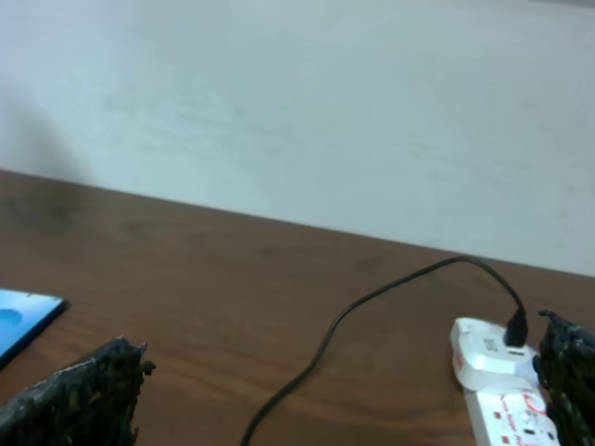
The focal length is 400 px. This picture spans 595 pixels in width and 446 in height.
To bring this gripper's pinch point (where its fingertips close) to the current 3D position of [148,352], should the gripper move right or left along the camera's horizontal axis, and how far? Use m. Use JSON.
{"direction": "left", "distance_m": 0.143}

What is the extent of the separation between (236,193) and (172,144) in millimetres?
124

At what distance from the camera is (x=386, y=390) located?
1.184 feet

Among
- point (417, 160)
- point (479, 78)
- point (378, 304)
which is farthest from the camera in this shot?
point (417, 160)

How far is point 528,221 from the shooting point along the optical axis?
58.1cm

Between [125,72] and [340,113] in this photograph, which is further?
[125,72]

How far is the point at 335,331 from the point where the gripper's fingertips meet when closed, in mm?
345

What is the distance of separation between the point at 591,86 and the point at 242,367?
55.2cm

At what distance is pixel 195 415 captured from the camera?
0.323m

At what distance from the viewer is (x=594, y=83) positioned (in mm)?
496

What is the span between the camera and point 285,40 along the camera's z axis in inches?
21.72

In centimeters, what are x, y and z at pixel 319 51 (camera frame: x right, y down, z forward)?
(3.1, -23.6, 54.9)

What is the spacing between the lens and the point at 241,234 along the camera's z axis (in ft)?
1.978

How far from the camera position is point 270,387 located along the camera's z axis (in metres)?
0.355

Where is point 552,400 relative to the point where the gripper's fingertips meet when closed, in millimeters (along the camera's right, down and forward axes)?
(46, 2, -16)

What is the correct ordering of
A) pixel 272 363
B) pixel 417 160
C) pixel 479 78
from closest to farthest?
pixel 272 363 < pixel 479 78 < pixel 417 160

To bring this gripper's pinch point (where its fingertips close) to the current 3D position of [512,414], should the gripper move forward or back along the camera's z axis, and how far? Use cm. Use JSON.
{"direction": "forward", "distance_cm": 21.9}

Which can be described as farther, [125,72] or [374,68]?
[125,72]

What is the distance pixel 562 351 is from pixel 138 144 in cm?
67.1

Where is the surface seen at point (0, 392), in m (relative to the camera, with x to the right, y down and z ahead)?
(-0.231, 0.132, 0.329)

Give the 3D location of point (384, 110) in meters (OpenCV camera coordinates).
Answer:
(0.125, -0.159, 0.562)

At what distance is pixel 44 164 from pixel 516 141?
0.753 meters

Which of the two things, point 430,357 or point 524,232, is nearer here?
point 430,357

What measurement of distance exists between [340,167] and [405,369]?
1.048 ft

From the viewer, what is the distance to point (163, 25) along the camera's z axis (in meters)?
0.576

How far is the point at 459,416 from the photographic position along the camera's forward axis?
340 mm

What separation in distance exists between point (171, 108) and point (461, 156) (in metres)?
0.438
